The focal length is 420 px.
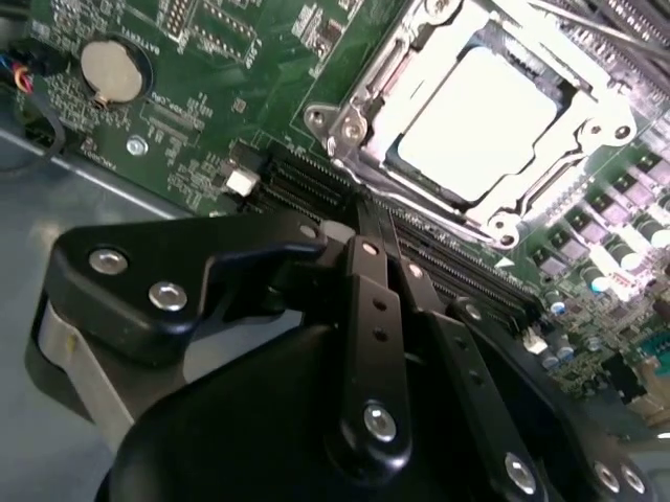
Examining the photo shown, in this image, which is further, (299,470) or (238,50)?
(238,50)

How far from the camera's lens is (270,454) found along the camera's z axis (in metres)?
0.060

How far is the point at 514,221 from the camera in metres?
0.166

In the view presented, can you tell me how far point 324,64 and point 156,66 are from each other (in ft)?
0.190

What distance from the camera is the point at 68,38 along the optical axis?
0.452ft

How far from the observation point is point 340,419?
0.062 meters

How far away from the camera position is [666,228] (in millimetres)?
163

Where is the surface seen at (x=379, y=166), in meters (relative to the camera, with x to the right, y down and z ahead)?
(0.017, -0.030, 0.154)

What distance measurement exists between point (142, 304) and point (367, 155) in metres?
0.101

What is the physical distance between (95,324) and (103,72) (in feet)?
0.345

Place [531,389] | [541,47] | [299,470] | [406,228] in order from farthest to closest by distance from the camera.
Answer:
[406,228], [541,47], [531,389], [299,470]

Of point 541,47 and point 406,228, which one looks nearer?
point 541,47

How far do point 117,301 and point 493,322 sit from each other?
9.9 cm

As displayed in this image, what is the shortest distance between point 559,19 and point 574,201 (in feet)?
0.229

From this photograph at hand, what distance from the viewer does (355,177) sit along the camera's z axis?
160mm

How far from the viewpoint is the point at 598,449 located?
3.38 inches

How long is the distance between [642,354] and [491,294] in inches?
3.65

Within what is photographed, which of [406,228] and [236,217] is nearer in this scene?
[236,217]

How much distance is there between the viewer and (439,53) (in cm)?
13.0

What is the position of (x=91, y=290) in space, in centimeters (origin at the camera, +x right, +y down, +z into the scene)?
(-4.0, 0.7, 6.8)

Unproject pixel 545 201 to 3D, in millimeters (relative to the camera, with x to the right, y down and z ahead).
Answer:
(84, -18, 163)

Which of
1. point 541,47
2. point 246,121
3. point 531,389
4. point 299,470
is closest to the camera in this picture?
point 299,470

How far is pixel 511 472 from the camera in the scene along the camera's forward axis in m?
0.065
